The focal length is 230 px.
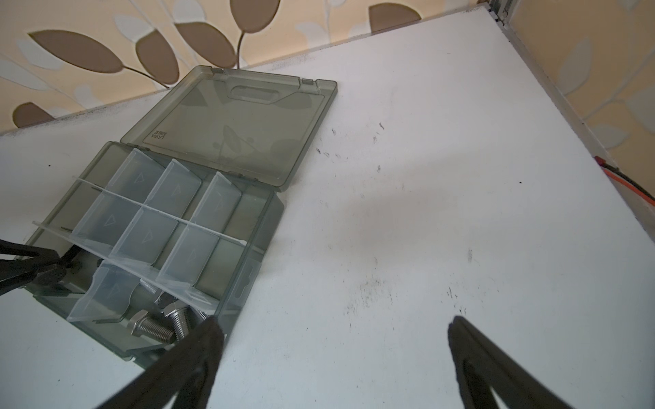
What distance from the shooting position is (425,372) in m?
0.215

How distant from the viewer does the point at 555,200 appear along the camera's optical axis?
0.256m

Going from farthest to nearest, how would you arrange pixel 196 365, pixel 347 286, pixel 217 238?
pixel 217 238, pixel 347 286, pixel 196 365

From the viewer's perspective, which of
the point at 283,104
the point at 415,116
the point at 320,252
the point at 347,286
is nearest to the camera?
the point at 347,286

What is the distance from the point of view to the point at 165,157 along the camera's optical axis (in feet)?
1.086

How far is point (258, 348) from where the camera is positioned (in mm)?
246

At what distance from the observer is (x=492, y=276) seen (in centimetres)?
23.7

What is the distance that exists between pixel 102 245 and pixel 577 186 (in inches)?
23.05

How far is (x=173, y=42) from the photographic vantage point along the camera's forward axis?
0.422m

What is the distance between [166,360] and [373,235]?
22.7 centimetres

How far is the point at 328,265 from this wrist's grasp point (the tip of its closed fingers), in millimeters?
176

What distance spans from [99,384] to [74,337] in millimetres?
74

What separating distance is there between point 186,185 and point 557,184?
46.7cm

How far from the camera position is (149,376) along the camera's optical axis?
6.2 centimetres

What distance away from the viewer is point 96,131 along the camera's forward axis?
0.443 m

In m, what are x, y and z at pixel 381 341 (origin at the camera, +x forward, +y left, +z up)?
(0.230, -0.046, -0.134)

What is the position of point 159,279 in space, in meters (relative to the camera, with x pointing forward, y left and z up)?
(0.234, 0.181, -0.078)

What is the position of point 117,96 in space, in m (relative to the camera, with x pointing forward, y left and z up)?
(0.492, 0.470, 0.203)

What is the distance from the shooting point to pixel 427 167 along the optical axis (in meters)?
0.297

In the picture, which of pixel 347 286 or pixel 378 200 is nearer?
pixel 347 286

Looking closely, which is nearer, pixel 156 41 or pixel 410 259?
pixel 410 259

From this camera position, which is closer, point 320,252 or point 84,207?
point 320,252

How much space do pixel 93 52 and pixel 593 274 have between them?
0.787m

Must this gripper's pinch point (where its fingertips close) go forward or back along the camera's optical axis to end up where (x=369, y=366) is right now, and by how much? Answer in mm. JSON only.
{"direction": "forward", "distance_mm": 129}

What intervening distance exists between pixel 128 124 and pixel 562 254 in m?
0.682

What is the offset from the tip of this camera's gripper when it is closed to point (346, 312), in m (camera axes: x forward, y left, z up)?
(0.152, -0.012, -0.064)

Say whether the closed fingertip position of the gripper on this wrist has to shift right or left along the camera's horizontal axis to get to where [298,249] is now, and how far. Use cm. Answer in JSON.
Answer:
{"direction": "left", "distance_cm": 4.5}
